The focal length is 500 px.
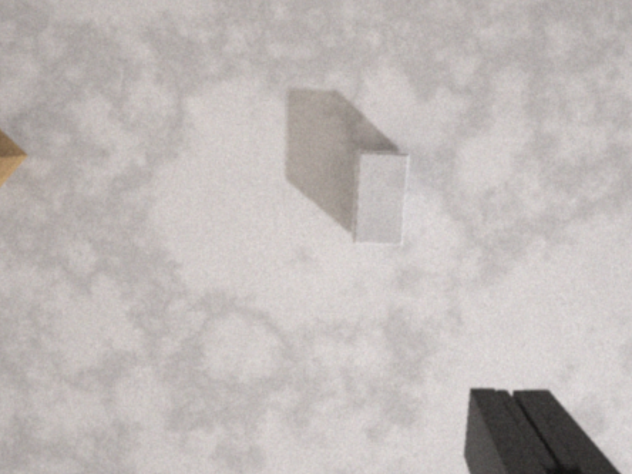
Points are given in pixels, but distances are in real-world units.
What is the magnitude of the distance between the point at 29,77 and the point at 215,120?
0.122 metres

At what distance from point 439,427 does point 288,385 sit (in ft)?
0.364

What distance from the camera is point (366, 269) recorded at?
33.9 centimetres

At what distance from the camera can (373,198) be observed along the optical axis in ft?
0.983

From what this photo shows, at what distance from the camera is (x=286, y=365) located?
0.354 meters

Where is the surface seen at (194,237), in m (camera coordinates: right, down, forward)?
(-0.082, 0.000, 0.335)

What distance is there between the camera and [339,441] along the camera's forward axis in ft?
1.200

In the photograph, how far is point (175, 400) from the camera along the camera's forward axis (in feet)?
1.183

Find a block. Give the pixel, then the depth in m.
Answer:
(379,197), 0.299 m

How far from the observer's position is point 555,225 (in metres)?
0.331

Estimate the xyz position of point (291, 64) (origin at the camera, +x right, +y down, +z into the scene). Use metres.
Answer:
(-0.016, -0.107, 0.311)

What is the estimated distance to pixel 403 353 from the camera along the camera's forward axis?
1.151 feet

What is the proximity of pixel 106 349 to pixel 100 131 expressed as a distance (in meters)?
0.151

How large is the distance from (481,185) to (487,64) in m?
0.075

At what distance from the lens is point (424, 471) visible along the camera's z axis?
0.370m
